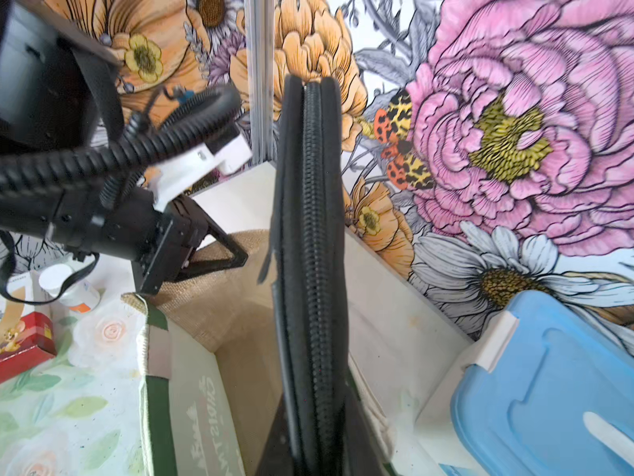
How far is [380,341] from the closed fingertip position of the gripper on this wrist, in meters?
0.429

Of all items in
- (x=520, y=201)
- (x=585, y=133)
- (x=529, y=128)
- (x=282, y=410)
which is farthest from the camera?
(x=520, y=201)

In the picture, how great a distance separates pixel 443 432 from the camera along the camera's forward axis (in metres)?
0.304

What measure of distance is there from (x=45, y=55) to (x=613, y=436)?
55.5cm

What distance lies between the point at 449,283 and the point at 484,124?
0.280 meters

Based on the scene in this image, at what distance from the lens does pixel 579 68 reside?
27.7cm

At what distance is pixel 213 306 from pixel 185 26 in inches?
16.94

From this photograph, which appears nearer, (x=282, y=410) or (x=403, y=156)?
(x=282, y=410)

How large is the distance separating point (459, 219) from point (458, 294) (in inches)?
6.07

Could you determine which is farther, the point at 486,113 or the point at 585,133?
the point at 486,113

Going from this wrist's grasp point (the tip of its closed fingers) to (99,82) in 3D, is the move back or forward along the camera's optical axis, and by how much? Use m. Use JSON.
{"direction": "forward", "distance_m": 0.052}

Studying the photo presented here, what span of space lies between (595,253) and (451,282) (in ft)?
0.695

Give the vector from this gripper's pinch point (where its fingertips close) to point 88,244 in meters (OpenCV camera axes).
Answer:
(-0.161, -0.050, 0.092)

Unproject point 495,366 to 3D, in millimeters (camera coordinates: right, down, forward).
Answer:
(208, 140, 309)

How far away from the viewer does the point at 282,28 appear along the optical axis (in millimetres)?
508

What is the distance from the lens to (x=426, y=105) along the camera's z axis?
397 millimetres

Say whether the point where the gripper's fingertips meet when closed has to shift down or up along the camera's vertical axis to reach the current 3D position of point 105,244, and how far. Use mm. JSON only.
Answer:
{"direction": "up", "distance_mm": 49}

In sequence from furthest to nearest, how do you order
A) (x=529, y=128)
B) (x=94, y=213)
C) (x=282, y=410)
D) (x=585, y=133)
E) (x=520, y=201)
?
(x=520, y=201) > (x=529, y=128) > (x=585, y=133) > (x=94, y=213) > (x=282, y=410)

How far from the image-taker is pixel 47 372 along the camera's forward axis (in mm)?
364

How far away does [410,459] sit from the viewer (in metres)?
0.380

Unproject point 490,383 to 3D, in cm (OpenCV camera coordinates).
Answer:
(19.5, 15.3, 29.7)

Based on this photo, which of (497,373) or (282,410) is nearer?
(282,410)

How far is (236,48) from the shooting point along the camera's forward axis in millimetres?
522

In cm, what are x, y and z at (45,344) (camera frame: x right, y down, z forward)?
(-38.3, 13.9, 36.3)

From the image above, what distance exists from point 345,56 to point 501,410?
502 millimetres

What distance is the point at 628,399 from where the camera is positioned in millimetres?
312

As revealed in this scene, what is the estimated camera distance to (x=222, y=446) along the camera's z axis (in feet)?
0.893
